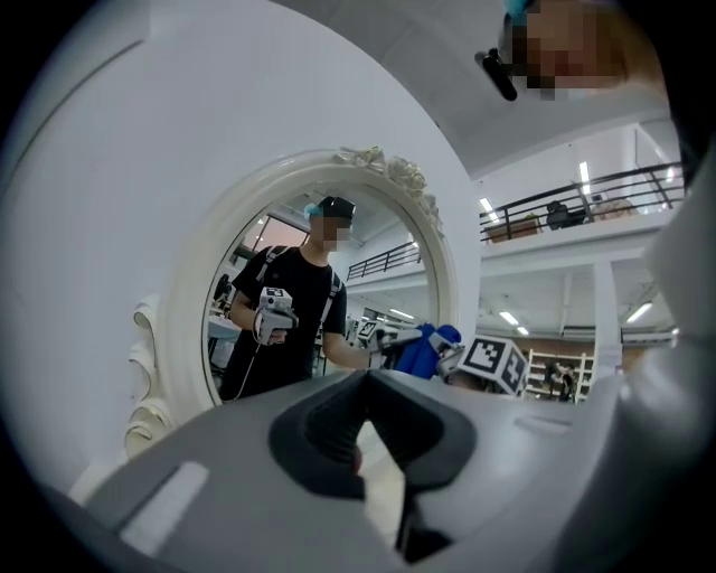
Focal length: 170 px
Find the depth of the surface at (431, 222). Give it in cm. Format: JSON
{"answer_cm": 36.5}
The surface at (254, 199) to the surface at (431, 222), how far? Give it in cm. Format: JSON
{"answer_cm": 35.2}
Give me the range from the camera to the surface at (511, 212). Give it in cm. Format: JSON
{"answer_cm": 229.6}
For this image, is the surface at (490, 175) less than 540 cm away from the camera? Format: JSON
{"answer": true}
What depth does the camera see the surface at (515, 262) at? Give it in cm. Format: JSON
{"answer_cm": 189.9}
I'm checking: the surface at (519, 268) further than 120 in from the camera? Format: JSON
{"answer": false}
